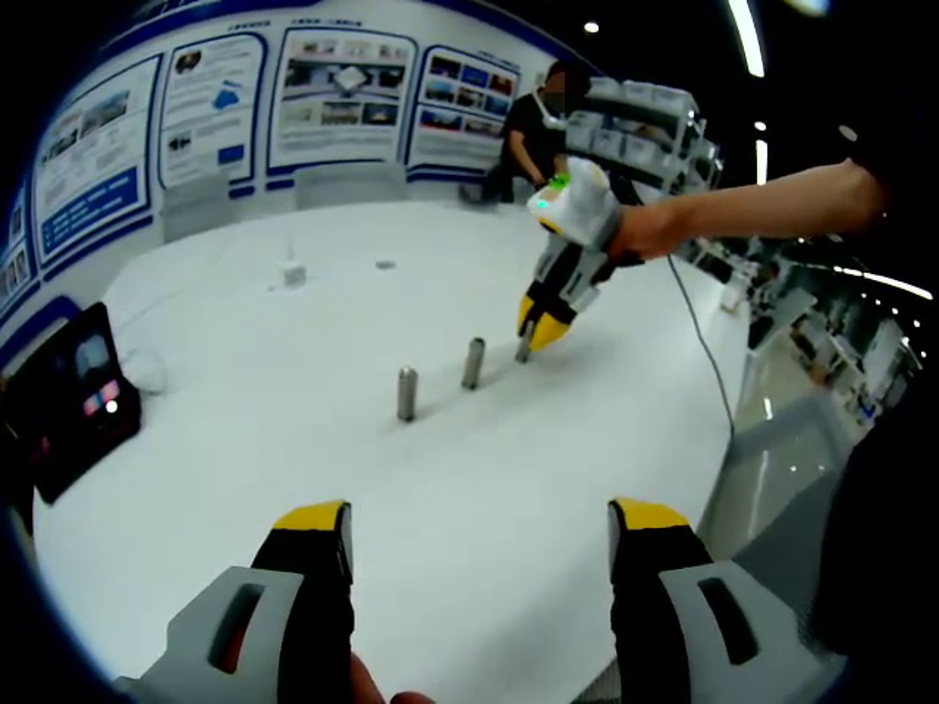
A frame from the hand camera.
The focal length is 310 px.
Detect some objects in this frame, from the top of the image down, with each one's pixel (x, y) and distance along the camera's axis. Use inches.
- blue white poster: [464, 101]; 71.4 in
- small white box: [578, 137]; 84.2 in
- small white box: [608, 144]; 78.1 in
- small white box: [638, 151]; 71.2 in
- white chair: [323, 185]; 32.6 in

